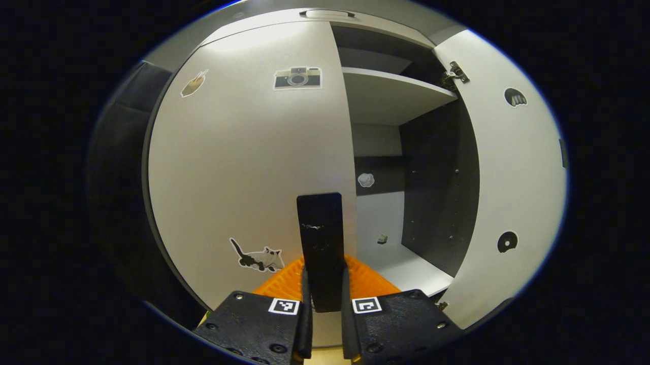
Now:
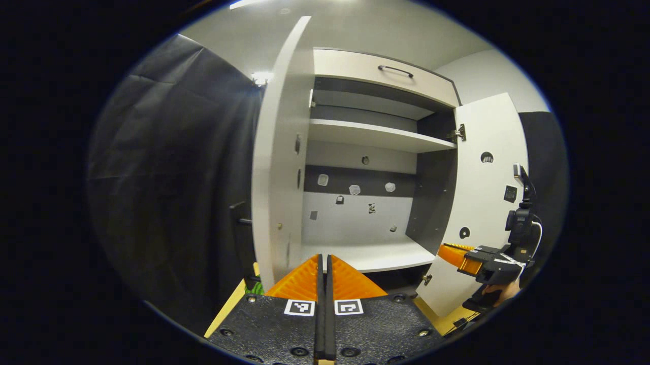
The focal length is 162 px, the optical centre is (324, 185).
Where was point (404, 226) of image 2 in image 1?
[398, 234]
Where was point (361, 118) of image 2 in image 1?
hidden
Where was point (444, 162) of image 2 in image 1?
[444, 127]
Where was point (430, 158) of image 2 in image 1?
[420, 127]
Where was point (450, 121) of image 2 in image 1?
[434, 69]
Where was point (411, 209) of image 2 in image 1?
[404, 209]
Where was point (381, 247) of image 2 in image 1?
hidden
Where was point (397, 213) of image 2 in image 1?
[385, 216]
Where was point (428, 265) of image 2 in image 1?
[441, 293]
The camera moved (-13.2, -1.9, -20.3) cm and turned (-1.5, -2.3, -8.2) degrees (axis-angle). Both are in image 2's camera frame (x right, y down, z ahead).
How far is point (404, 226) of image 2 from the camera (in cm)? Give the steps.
In image 1: (398, 234)
Lens distortion: too large to triangulate
Estimated depth ≈ 64.3 cm
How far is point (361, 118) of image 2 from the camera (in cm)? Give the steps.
In image 1: hidden, so can't triangulate
Estimated depth ≈ 57.6 cm
